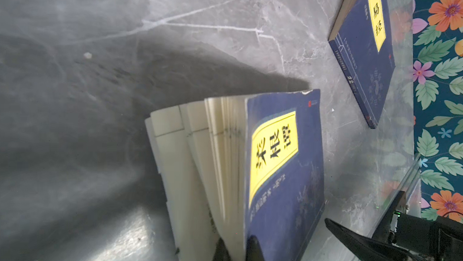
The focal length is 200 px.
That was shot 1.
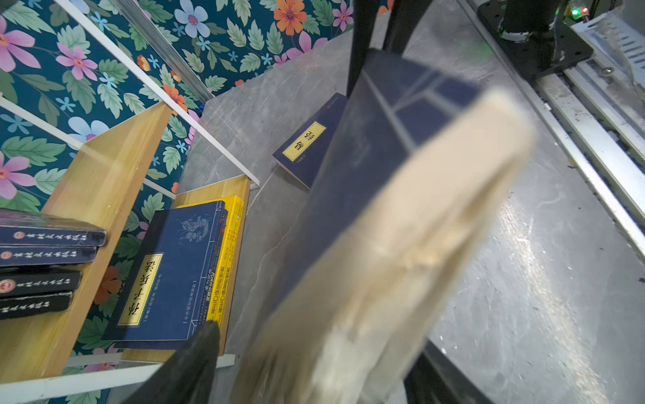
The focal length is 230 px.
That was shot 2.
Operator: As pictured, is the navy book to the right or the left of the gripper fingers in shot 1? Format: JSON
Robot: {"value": "right"}
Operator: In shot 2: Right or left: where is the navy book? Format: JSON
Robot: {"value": "left"}
